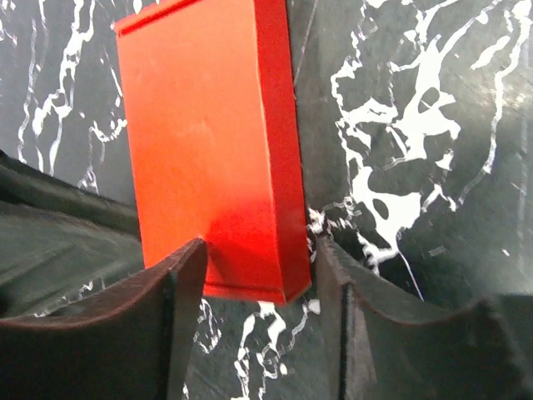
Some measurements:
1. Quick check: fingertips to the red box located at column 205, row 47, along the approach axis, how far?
Approx. 5.6 centimeters.
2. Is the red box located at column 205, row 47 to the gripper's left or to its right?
Easy: left.
